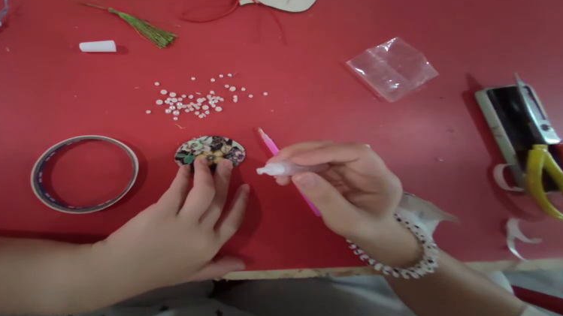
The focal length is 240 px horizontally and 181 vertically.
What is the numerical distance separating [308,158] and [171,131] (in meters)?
0.126

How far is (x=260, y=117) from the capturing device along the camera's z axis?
0.814 feet

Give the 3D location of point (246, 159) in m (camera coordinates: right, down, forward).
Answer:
(-0.034, 0.002, 0.242)

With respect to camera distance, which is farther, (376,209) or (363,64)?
(363,64)

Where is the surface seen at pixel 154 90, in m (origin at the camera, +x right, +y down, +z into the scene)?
(-0.118, -0.083, 0.194)

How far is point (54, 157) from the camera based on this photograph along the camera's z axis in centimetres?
16.0

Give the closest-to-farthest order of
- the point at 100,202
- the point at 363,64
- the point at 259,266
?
the point at 100,202, the point at 259,266, the point at 363,64

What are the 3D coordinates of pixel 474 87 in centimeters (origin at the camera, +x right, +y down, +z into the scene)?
(24.4, -13.0, 39.5)

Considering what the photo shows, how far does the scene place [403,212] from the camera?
320 mm

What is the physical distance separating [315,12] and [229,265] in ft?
1.210

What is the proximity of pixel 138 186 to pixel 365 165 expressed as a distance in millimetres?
179

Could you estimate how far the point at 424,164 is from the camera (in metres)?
0.346

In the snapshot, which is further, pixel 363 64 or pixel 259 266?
pixel 363 64

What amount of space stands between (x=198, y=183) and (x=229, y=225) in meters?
0.050

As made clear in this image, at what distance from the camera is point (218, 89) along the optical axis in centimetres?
22.6

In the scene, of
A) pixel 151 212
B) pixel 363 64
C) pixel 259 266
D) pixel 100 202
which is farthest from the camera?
pixel 363 64

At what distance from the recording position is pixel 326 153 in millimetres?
173

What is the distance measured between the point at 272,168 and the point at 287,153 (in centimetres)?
2.6

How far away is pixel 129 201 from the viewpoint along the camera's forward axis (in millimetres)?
195

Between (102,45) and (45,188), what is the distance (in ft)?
0.593

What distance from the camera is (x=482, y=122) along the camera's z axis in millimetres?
394

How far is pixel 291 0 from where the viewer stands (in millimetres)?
261
